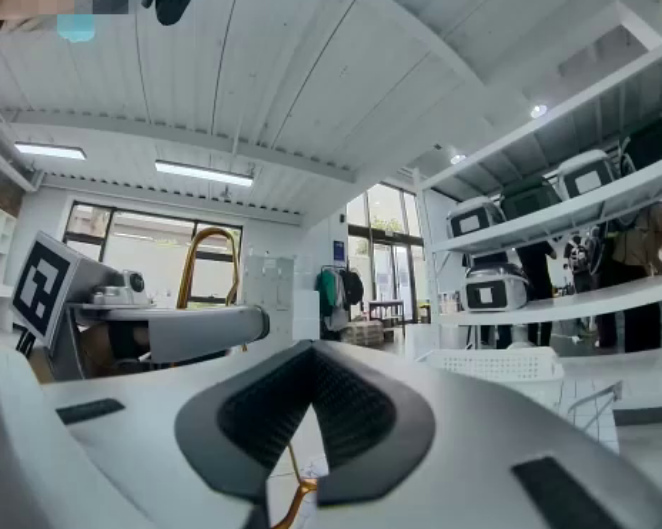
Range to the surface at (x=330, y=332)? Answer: That's 408.3 cm.
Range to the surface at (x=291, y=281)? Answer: That's 372.7 cm.
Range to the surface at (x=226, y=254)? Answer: That's 383.2 cm.
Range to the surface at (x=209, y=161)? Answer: That's 237.7 cm.
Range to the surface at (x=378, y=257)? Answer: That's 497.4 cm.
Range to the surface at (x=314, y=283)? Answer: That's 425.1 cm.
